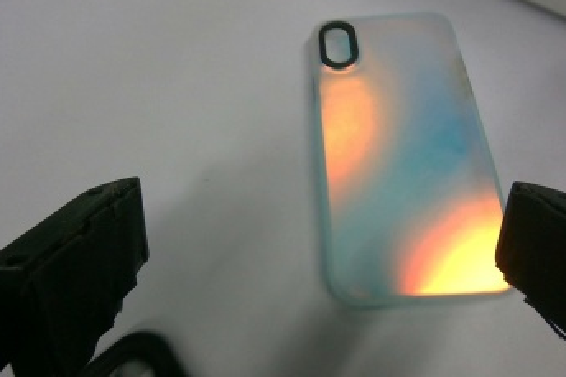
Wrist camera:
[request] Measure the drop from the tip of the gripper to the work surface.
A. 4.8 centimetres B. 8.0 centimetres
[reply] A.
